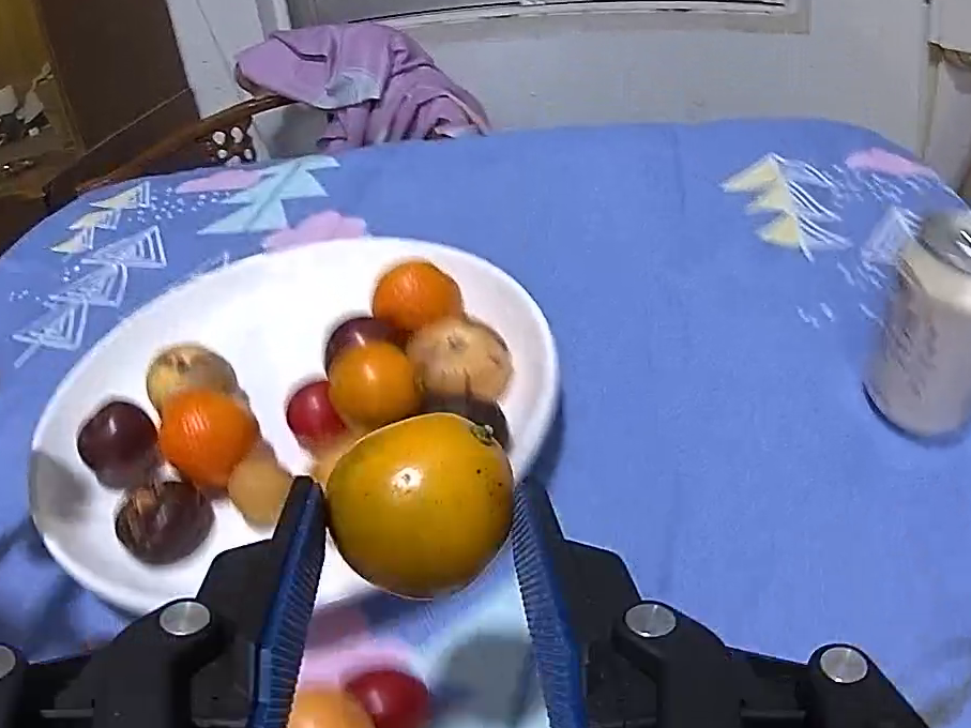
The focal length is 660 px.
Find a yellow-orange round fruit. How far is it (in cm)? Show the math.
Position in the image: (419, 499)
Endpoints: (395, 424), (451, 592)
Size in pixels = √((451 − 395)² + (592 − 424)²) = 177 px
True size ≈ 3.4 cm
Distance = focal length × true size / size in pixels = 660 × 3.4 / 177 = 12.7 cm
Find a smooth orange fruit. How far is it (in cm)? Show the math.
Position in the image: (413, 291)
Endpoints: (372, 311), (453, 279)
Size in pixels = √((453 − 372)² + (311 − 279)²) = 87 px
True size ≈ 4.2 cm
Distance = focal length × true size / size in pixels = 660 × 4.2 / 87 = 31.9 cm
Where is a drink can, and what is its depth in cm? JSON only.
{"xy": [954, 297], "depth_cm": 20.0}
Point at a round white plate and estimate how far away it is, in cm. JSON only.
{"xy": [270, 311], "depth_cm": 38.9}
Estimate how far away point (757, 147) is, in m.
0.486
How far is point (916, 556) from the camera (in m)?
0.195
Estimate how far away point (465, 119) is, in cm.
93.6
